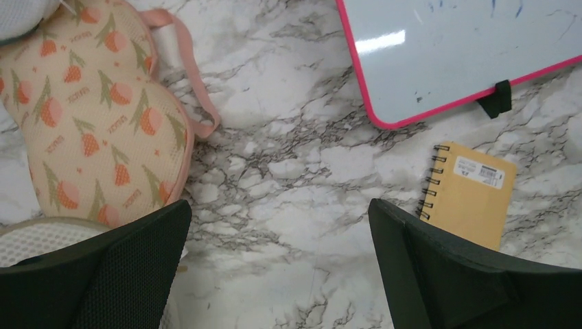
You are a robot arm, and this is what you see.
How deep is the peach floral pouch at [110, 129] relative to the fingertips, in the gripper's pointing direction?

5.3 inches

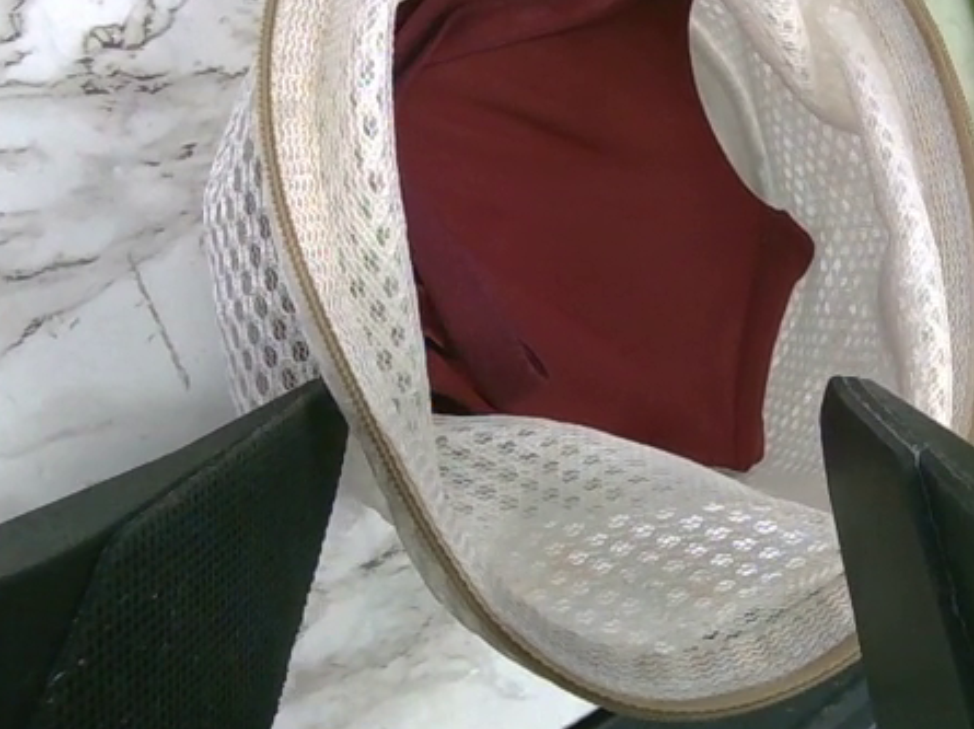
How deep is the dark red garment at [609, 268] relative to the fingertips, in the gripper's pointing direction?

3.0 inches

